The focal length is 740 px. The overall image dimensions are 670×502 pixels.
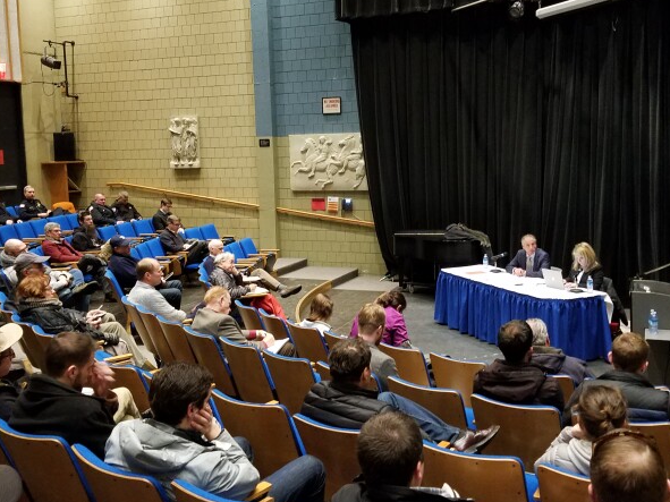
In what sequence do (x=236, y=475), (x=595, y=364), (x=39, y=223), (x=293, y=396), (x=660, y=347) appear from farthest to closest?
(x=39, y=223)
(x=595, y=364)
(x=660, y=347)
(x=293, y=396)
(x=236, y=475)

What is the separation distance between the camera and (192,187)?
13.1 meters

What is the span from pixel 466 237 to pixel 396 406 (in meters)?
6.42

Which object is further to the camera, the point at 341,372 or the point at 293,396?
the point at 293,396

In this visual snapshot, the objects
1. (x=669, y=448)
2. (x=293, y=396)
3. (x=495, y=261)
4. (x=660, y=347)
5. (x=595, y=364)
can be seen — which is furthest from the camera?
(x=495, y=261)

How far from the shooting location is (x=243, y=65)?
1237 centimetres

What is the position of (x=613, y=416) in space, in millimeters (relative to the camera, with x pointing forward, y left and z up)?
(2687, -1007, -597)

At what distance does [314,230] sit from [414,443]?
1030 cm

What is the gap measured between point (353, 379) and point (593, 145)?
22.4 ft

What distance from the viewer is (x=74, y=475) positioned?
2719mm

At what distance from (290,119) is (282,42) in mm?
1256

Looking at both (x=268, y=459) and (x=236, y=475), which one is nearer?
(x=236, y=475)

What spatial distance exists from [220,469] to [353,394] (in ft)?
2.89

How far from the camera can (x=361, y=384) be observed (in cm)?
338

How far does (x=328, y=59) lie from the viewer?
461 inches

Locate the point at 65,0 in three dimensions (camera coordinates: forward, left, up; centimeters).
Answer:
(1366, 504, 468)

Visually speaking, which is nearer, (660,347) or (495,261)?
(660,347)

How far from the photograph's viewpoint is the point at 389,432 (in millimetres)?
2109

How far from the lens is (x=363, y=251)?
12.0 metres

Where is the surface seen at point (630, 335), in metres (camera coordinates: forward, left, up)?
(3.61, -1.44, -0.41)

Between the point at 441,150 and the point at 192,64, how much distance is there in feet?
15.8

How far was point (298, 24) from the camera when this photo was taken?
38.8 feet

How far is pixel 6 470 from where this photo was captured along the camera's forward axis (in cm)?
178
